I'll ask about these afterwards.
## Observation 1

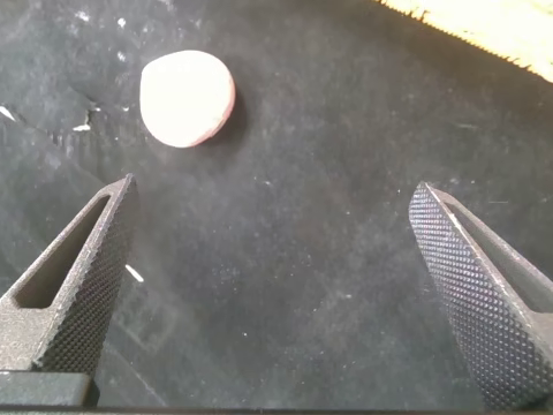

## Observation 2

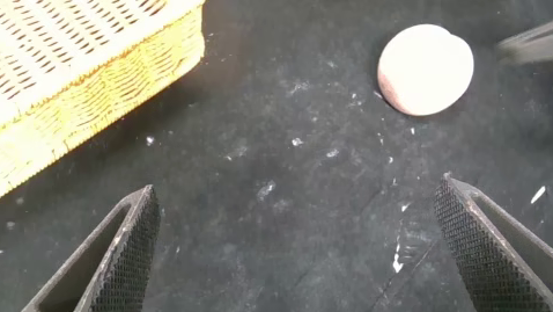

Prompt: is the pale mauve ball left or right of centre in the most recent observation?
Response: Right

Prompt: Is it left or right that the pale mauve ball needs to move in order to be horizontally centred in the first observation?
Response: Right

